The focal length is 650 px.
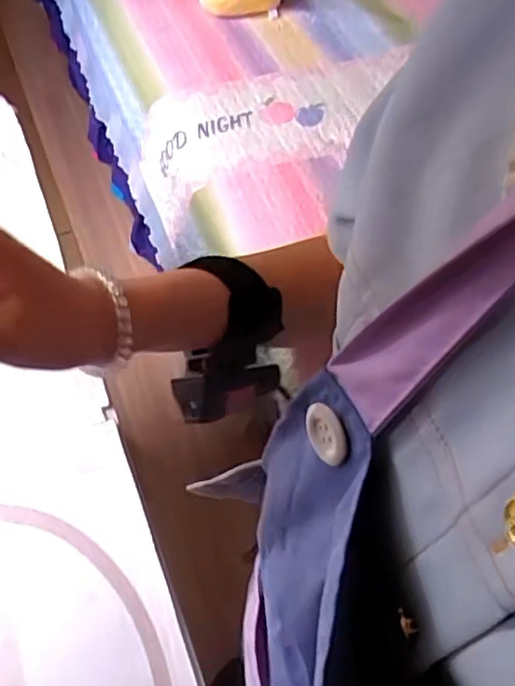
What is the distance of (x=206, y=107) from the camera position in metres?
1.430

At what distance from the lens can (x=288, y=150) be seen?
133.4cm

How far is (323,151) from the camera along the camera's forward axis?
1348 mm

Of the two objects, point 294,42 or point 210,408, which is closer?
point 210,408

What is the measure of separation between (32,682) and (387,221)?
1.775 feet

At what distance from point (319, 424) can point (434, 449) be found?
0.159 feet

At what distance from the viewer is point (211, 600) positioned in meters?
1.077

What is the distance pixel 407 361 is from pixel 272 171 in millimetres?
1111

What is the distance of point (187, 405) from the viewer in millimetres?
390

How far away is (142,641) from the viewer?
1.922 ft

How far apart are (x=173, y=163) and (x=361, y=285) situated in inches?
46.32

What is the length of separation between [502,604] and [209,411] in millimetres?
226

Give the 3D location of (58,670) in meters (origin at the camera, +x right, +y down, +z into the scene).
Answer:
(-0.181, 0.295, 0.574)

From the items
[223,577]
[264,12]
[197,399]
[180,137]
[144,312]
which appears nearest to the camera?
[144,312]

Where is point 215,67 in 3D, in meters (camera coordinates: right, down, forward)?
(-0.106, -0.660, 1.526)

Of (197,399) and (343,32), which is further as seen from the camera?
(343,32)

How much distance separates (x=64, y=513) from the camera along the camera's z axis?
0.644 metres

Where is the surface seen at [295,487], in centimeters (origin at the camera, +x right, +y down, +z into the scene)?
(1.5, 6.3, 28.9)

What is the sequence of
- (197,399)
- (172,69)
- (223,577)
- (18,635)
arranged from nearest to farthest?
(197,399)
(18,635)
(223,577)
(172,69)

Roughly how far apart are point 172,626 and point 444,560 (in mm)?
455

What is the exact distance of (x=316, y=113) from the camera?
4.657 feet

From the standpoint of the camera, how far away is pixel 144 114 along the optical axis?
4.868 feet

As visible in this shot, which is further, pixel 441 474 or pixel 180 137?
pixel 180 137
